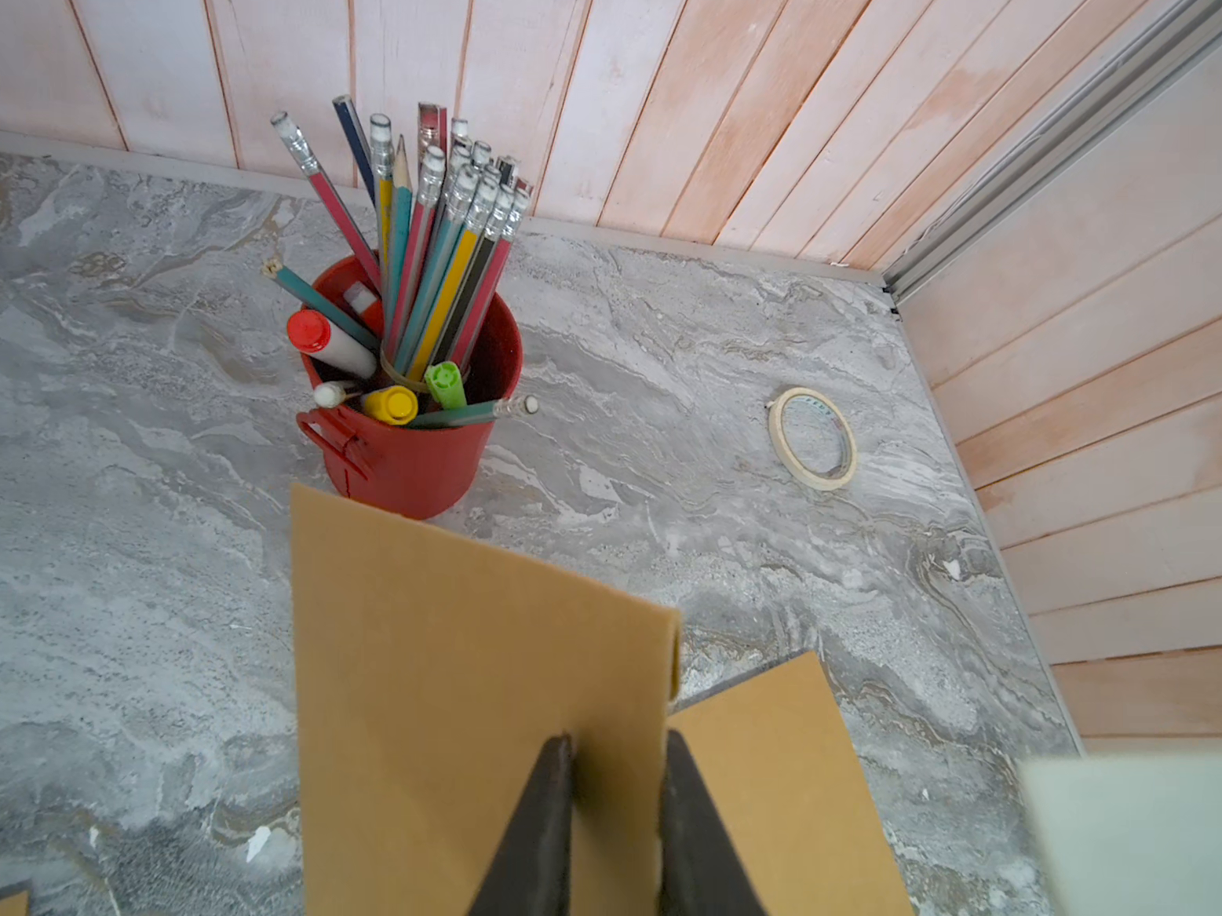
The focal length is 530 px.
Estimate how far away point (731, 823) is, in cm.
31.8
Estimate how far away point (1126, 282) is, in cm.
48.6
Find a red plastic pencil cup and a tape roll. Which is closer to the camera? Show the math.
Red plastic pencil cup: pixel (399, 469), depth ≈ 24.7 cm
Tape roll: pixel (818, 479), depth ≈ 44.9 cm
Compare the depths: 24.7 < 44.9
Closer to the camera: red plastic pencil cup
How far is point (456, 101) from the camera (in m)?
0.378
